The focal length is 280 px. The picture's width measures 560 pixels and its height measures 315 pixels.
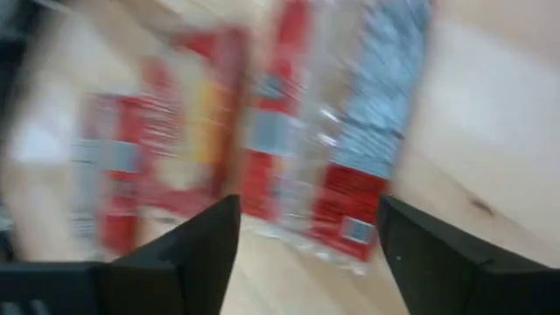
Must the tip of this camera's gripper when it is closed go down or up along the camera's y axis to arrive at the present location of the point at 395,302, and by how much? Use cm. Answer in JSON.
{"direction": "down", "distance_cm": 6.8}

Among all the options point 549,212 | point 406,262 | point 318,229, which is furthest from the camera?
point 318,229

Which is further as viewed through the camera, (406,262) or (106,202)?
(106,202)

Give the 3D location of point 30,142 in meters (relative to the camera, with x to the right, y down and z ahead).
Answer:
(-0.380, -0.025, 0.425)

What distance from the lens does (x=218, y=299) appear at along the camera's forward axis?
0.08 metres

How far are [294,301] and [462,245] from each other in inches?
6.33

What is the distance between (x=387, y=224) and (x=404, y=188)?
83mm

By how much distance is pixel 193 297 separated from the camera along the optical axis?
0.06m

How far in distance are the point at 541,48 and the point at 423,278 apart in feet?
0.47

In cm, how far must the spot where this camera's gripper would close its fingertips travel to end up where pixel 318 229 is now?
9.1

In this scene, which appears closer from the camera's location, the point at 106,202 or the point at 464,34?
the point at 464,34

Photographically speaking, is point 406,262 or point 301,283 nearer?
point 406,262

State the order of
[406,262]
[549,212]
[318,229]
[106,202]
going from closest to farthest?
[406,262] → [549,212] → [318,229] → [106,202]

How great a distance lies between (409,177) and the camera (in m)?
0.17

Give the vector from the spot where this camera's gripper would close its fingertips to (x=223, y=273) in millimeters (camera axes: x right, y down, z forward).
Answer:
(-28, 16, -25)

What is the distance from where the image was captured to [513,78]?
0.476 feet

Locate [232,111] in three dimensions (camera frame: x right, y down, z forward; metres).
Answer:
(-0.038, -0.037, 0.224)

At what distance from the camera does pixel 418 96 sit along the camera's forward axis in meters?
0.17

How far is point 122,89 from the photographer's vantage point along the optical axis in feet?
1.03

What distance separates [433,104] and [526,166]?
0.05 metres

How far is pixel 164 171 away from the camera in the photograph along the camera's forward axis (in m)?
0.26

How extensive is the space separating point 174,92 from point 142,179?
0.296ft

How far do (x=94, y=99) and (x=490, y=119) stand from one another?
36.7 centimetres

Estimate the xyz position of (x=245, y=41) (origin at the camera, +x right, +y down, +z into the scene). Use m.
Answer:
(-0.028, -0.093, 0.224)

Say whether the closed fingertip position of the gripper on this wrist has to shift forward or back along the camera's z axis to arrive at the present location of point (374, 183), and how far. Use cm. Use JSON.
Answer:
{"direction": "forward", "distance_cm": 6.7}

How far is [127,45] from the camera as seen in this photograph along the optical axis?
316 mm

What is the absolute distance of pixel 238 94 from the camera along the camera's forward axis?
8.76 inches
